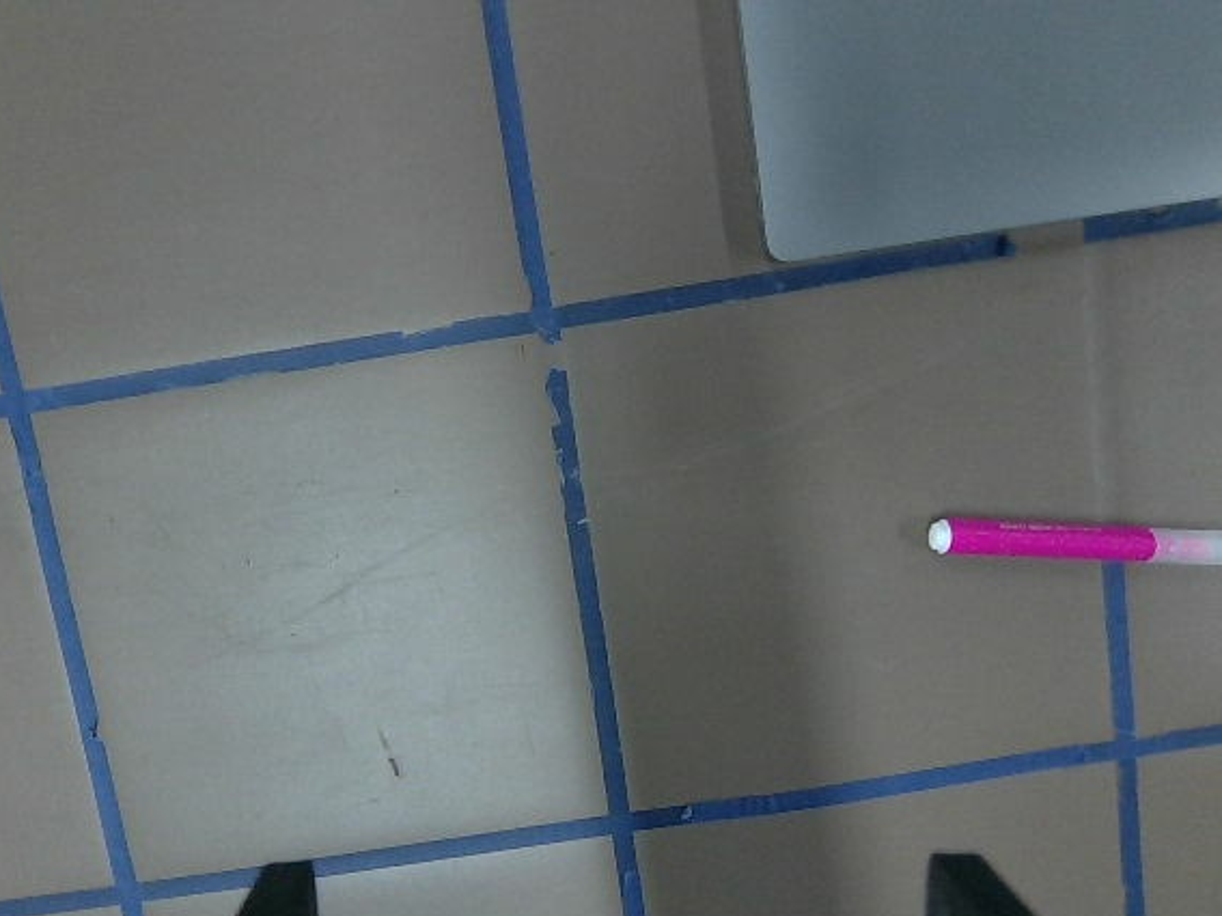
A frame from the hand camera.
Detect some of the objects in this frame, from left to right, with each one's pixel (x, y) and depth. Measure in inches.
silver laptop: [878, 123]; 16.4 in
pink marker: [949, 535]; 17.6 in

